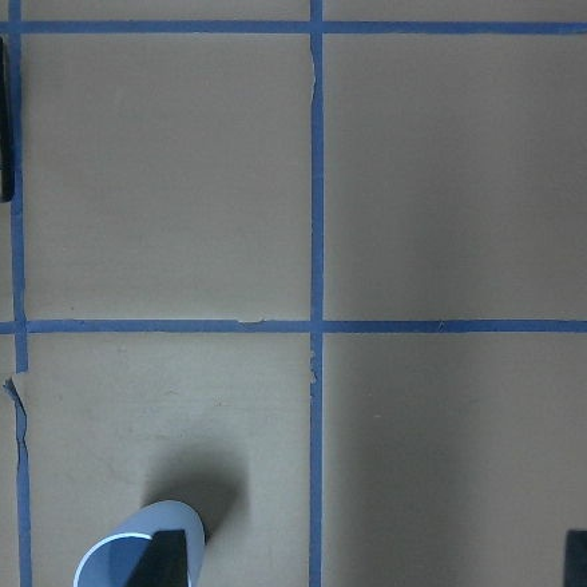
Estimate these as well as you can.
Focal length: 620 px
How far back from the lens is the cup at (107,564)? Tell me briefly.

Approximately 44.9 cm.

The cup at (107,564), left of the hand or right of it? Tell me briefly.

Left, I think.

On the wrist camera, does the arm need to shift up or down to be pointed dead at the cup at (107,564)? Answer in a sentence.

That's a move down.

